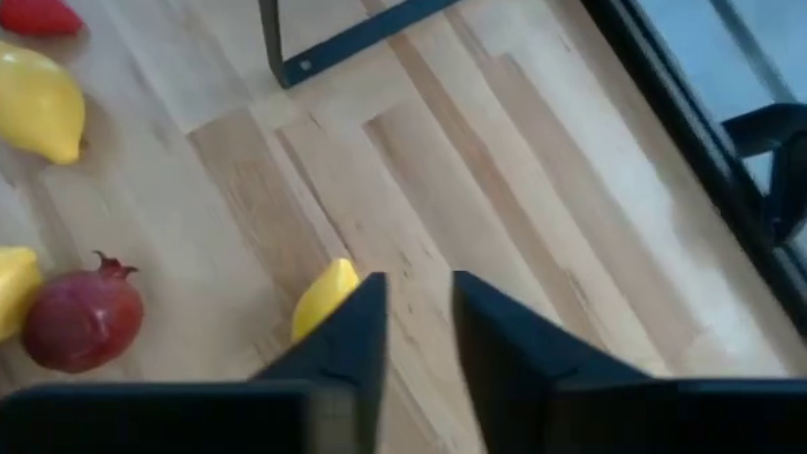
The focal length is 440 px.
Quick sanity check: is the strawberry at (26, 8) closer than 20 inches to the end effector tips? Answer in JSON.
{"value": true}
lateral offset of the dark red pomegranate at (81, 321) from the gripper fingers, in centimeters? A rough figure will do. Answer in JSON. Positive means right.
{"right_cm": -14}
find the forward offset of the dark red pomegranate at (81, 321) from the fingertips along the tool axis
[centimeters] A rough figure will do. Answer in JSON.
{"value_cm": 7}
